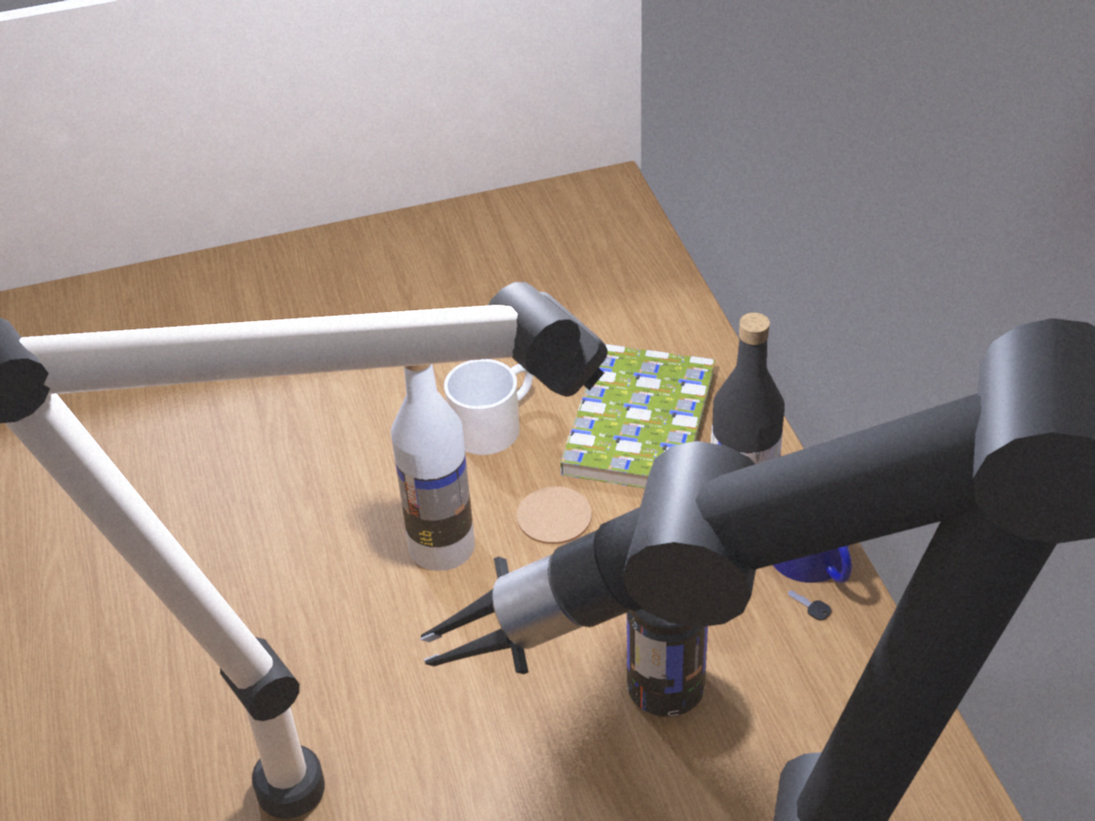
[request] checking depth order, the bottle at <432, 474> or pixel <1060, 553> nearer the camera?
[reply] the bottle at <432, 474>
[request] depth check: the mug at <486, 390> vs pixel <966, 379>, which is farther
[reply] pixel <966, 379>
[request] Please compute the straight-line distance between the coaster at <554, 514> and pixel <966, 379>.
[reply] 1.34 meters
